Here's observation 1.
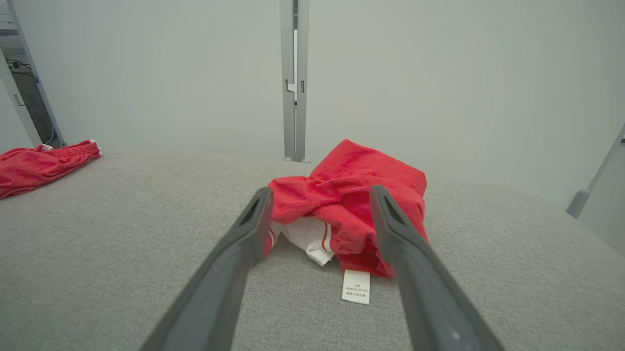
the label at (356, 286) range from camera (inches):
9.4
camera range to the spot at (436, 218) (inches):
13.8
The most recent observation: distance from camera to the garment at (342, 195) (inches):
9.9
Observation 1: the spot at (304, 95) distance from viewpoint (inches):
30.5
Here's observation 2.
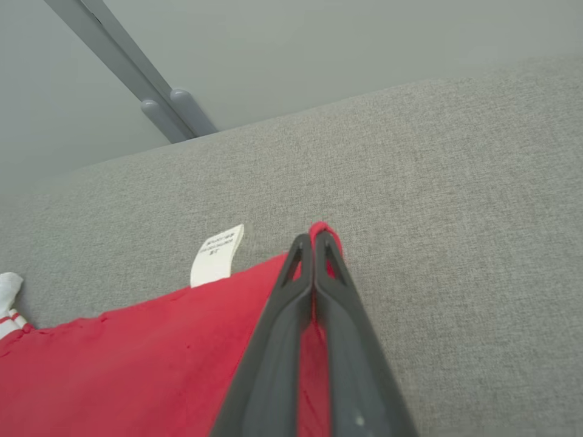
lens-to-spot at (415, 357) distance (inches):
6.1
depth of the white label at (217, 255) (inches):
6.0
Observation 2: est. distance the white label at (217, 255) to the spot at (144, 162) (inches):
8.1
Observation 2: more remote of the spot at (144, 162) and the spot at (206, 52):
spot at (206, 52)
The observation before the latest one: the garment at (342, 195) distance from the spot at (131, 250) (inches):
9.9
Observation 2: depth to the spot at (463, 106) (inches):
9.1
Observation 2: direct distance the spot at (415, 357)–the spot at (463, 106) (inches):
7.6
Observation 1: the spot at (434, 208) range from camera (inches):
14.8
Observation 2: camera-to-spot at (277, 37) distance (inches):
19.4
